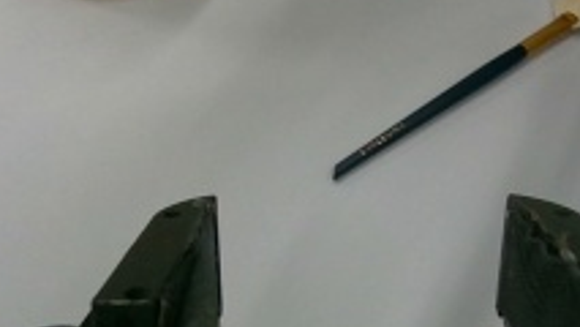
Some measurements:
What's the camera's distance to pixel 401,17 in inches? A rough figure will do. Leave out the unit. 12
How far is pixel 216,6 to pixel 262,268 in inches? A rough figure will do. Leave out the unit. 6
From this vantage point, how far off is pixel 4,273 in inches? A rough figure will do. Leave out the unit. 9
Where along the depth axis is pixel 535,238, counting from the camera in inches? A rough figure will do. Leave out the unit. 3
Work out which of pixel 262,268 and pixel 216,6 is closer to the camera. pixel 262,268
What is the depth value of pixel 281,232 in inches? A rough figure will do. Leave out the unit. 9
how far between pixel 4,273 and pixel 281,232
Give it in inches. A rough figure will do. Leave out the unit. 4
